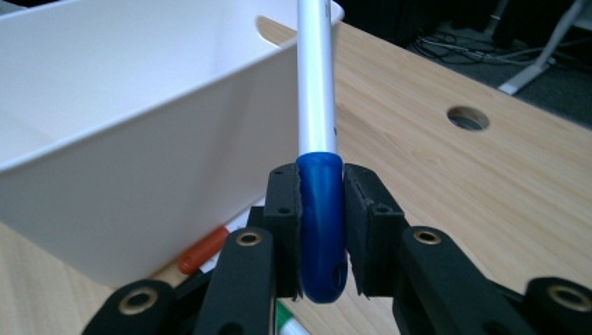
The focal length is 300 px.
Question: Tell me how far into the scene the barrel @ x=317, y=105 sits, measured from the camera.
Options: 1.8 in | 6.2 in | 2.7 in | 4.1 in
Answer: 4.1 in

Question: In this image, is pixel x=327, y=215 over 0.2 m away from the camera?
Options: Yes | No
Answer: No

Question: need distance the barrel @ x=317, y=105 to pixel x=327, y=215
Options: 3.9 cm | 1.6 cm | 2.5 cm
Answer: 3.9 cm

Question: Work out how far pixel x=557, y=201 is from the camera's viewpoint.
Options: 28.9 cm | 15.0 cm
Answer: 28.9 cm

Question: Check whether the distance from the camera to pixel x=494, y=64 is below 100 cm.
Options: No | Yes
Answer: No

